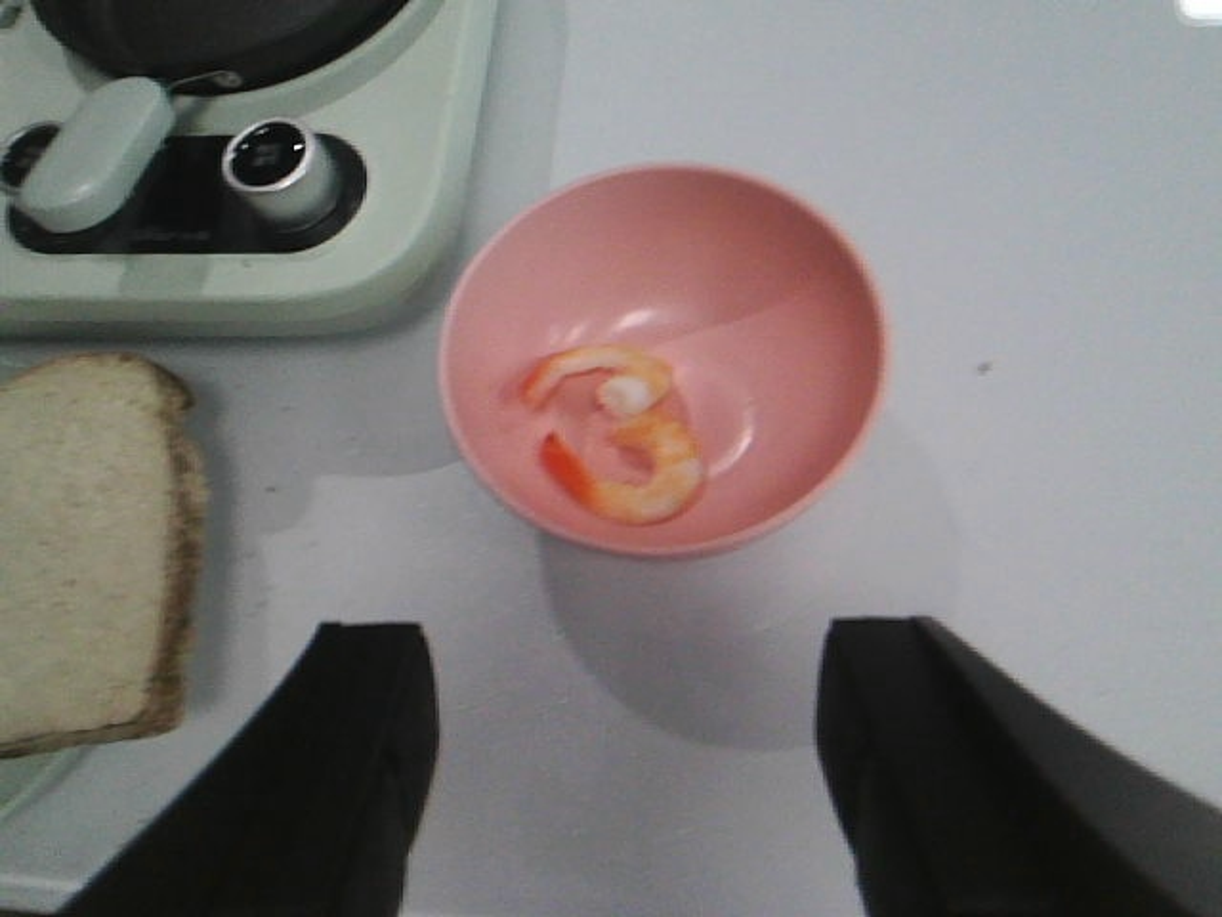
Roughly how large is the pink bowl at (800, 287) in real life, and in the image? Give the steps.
Real size ≈ 13.2 cm
Opposite edges: (442, 361), (883, 361)
Size in pixels = 883 - 442 = 441 px
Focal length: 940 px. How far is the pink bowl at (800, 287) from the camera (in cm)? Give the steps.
Depth = focal length * real size / size in pixels = 940 * 13.2 / 441 = 28.1 cm
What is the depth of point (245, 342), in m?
0.378
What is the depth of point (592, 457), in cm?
32.1
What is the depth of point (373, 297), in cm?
31.7
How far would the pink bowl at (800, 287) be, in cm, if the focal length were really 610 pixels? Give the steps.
Depth = focal length * real size / size in pixels = 610 * 13.2 / 441 = 18.3 cm
